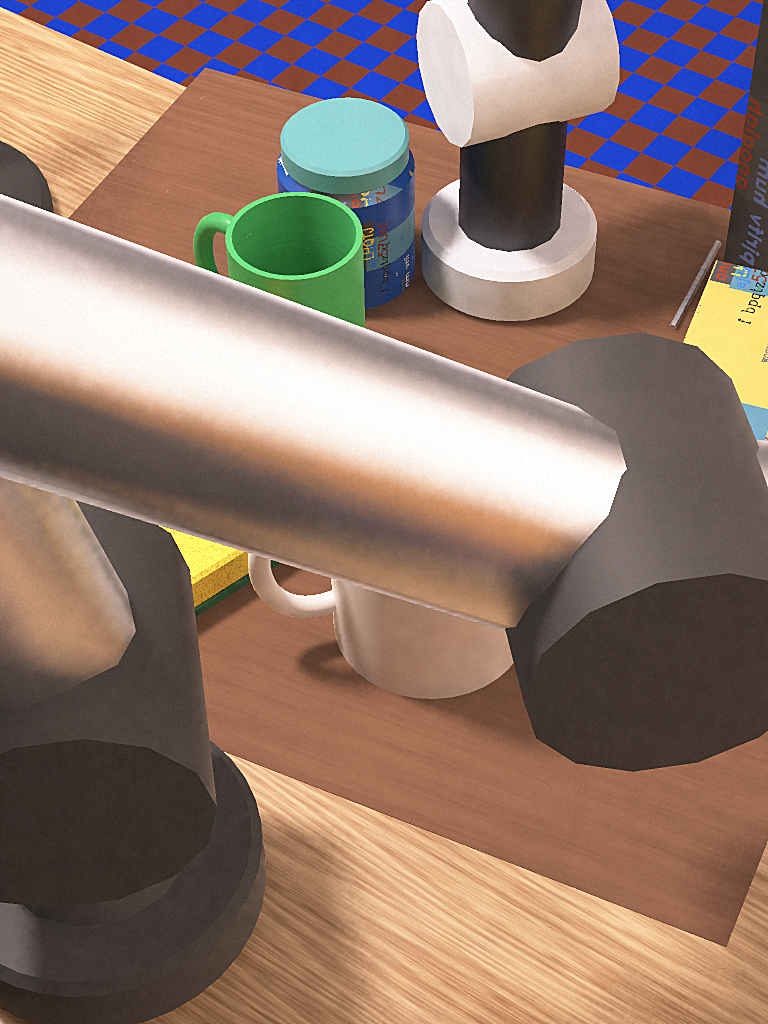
Input: Range to the surface at (160, 905)? (in centimeters) Reply in plain English.
Output: The z-distance from the camera to the surface at (160, 905) is 74.2 cm.
Input: how far away is the jar located at (361, 178) from the camera in this shot
(in centimeters) Reply in plain English.
Output: The scene depth at the jar located at (361, 178) is 95.8 cm.
Input: Check: the surface at (613, 587) nearer than 100 cm to camera? Reply YES or NO.
Output: YES
Input: Between the jar located at (361, 178) and the surface at (651, 609), how far is it? (in centimeters) Reply in plain English.
Output: The distance of the surface at (651, 609) from the jar located at (361, 178) is about 43.0 cm.
Input: What's the 3D distance the surface at (160, 905) to the surface at (108, 974)? (in centimeters) Reply in plain English.
Output: The distance of the surface at (160, 905) from the surface at (108, 974) is about 3.4 cm.
Input: I need to know: is the surface at (684, 49) nearer the camera than the surface at (108, 974) is? Reply YES or NO.
Output: NO
Input: Give me the depth of the surface at (408, 275). (in centimeters) Reply in plain English.
Output: In this image, the depth of the surface at (408, 275) is roughly 102.5 cm.
Input: how far away is the surface at (651, 609) from the camera in this shot
(in centimeters) Reply in plain English.
Output: Looking through the camera, the surface at (651, 609) is about 58.7 cm away.
